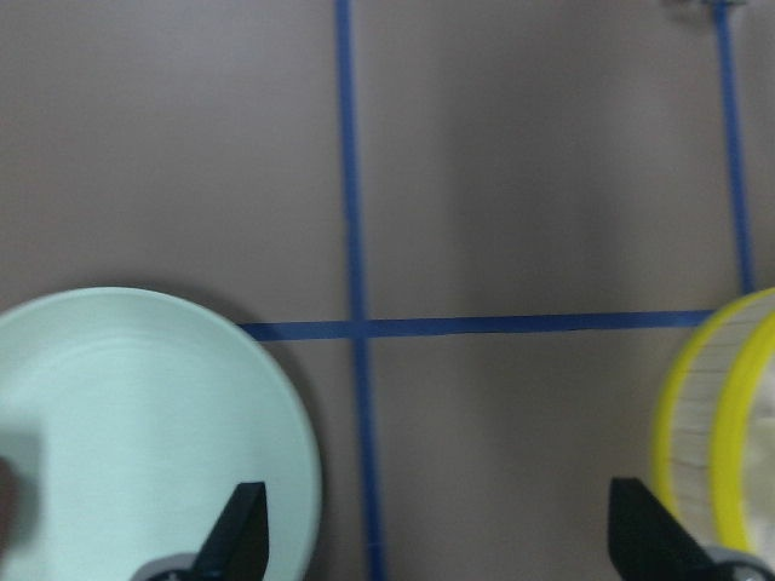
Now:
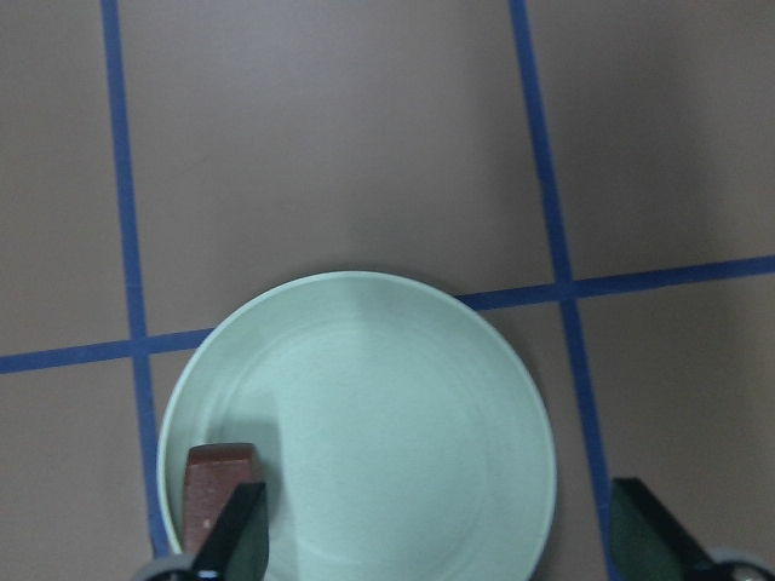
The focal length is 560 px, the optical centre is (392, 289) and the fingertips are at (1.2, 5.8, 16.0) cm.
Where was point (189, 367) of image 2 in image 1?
out of view
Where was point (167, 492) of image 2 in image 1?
out of view
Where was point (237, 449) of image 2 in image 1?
out of view
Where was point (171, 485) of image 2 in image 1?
out of view
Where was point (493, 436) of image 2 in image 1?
[266, 467]
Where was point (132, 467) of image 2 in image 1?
out of view
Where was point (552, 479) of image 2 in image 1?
[314, 516]
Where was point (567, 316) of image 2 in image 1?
[356, 353]
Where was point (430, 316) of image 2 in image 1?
[211, 341]
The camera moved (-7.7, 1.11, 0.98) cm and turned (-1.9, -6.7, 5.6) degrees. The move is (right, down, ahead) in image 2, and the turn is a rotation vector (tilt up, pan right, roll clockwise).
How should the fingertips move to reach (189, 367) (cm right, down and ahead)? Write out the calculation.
Same point in image 1: out of view, so can't triangulate
Depth ≈ 28.5 cm
Right of the camera = (x - centre x) × depth / focal length = (189 - 392) × 28.5 / 560 = -10.3 cm
Down from the camera = (y - centre y) × depth / focal length = (367 - 289) × 28.5 / 560 = 4.0 cm
From the fingertips = (right, down, depth) - fingertips = (-10.3, 4.0, 28.5) - (1.2, 5.8, 16.0) = (-11.5, -1.8, 12.5) cm
Between the fingers? no
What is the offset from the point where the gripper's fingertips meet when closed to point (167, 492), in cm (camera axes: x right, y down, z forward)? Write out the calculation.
Same point in image 1: out of view, so can't triangulate
Depth ≈ 28.5 cm
Right of the camera = (x - centre x) × depth / focal length = (167 - 392) × 28.5 / 560 = -11.5 cm
Down from the camera = (y - centre y) × depth / focal length = (492 - 289) × 28.5 / 560 = 10.3 cm
From the fingertips = (right, down, depth) - fingertips = (-11.5, 10.3, 28.5) - (1.2, 5.8, 16.0) = (-12.7, 4.5, 12.5) cm
Between the fingers? no
